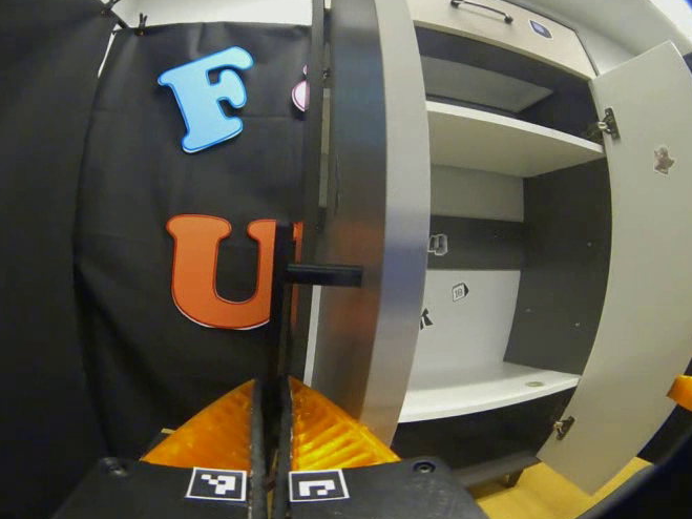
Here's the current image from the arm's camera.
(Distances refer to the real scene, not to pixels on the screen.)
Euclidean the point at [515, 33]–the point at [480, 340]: 25.0 in
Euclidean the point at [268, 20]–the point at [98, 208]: 30.9 in
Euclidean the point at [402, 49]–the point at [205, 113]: 29.4 in
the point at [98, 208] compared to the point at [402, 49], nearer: The point at [402, 49]
